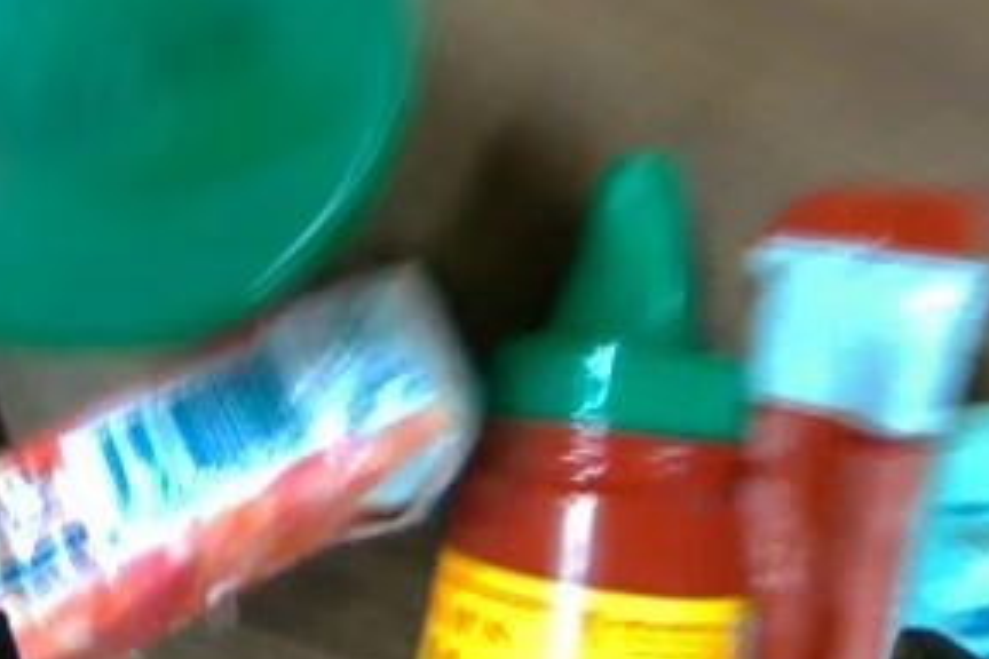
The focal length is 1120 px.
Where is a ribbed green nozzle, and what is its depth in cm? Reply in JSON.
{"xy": [616, 368], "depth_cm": 15.6}
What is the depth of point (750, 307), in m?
0.20
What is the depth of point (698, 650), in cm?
14.7
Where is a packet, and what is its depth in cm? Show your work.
Pixel: (279, 451)
Opposite edges: (138, 390), (233, 587)
Size in the image = sqrt((233 - 138)^2 + (587 - 390)^2) = 219 px
Real size ≈ 2.7 cm
Depth = focal length * real size / size in the image = 1120 * 2.7 / 219 = 13.8 cm
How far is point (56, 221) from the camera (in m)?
0.10
